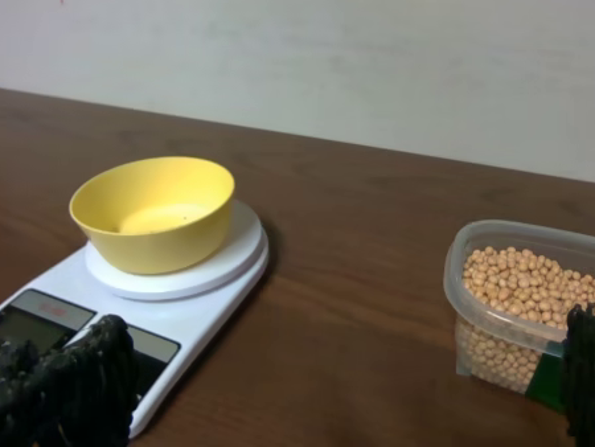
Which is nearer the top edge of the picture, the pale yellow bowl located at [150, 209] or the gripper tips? the pale yellow bowl located at [150, 209]
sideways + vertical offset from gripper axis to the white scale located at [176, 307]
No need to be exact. left 12 centimetres, down 12 centimetres
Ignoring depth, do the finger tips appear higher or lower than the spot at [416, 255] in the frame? lower
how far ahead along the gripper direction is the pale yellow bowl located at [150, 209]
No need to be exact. 26 centimetres
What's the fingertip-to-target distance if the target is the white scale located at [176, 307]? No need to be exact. 25 centimetres
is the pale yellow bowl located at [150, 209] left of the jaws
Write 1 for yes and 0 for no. 1
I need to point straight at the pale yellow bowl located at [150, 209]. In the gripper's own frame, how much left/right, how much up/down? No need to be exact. left 17 centimetres, down 8 centimetres
